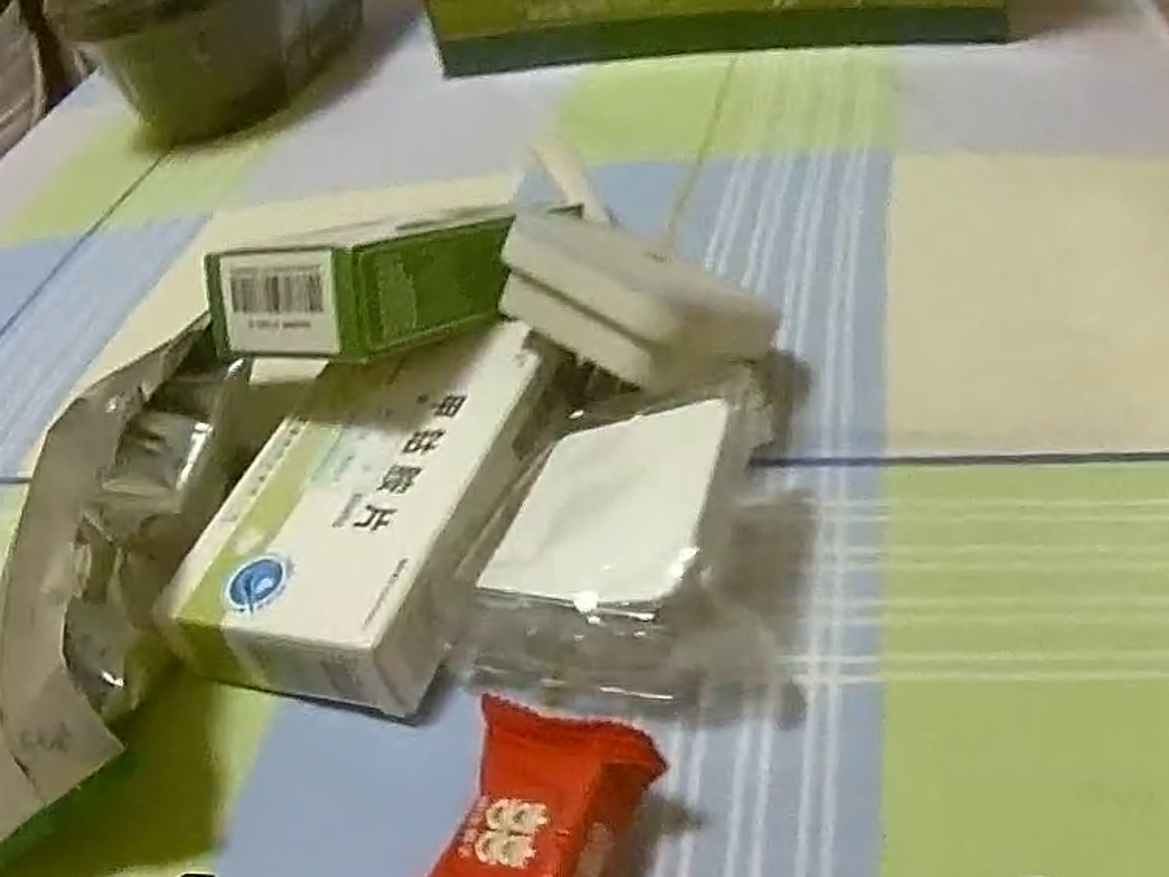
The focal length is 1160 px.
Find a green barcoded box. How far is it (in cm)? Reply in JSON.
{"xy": [352, 288], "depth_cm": 27.5}
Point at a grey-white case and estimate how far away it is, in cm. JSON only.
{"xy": [631, 288], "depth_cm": 27.9}
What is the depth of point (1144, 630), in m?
0.252
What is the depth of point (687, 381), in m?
0.287
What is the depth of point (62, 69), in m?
1.390
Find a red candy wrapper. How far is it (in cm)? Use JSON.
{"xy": [523, 871], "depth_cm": 21.2}
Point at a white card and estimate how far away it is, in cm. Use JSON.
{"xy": [616, 513], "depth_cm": 25.9}
